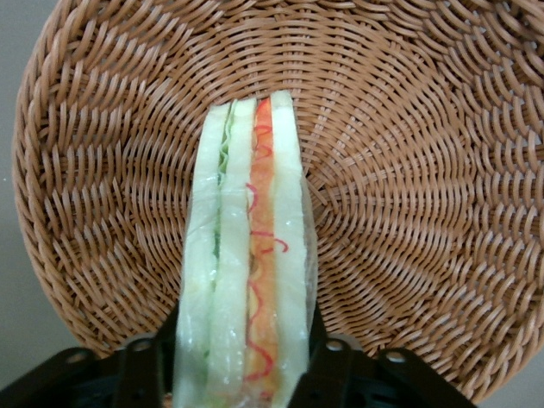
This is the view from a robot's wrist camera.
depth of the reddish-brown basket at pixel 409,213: 8 inches
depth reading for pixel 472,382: 7 inches
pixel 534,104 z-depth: 6 inches
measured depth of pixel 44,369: 4 inches
